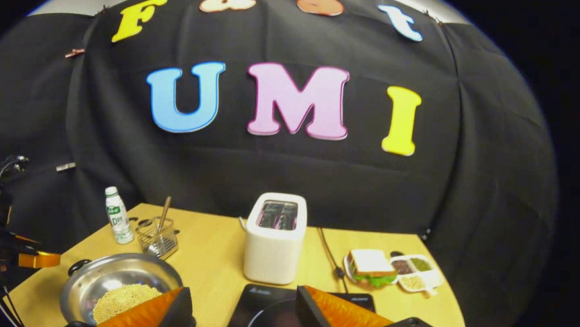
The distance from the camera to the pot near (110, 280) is 25.7 centimeters.
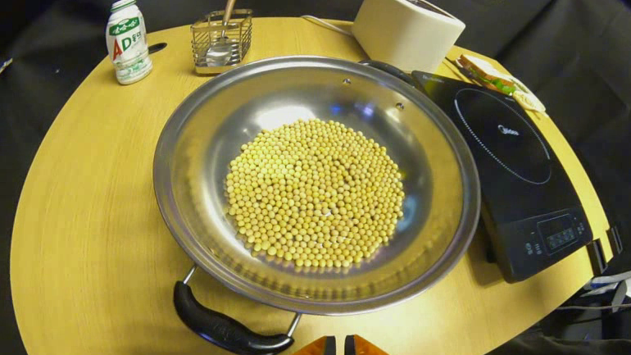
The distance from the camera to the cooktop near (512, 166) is 27.2 centimeters.
